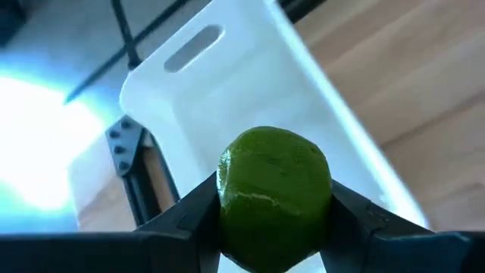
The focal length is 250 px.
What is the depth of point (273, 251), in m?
0.08
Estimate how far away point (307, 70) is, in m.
0.22
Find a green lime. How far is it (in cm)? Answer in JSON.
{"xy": [273, 173], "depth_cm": 7.8}
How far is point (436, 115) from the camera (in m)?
0.18
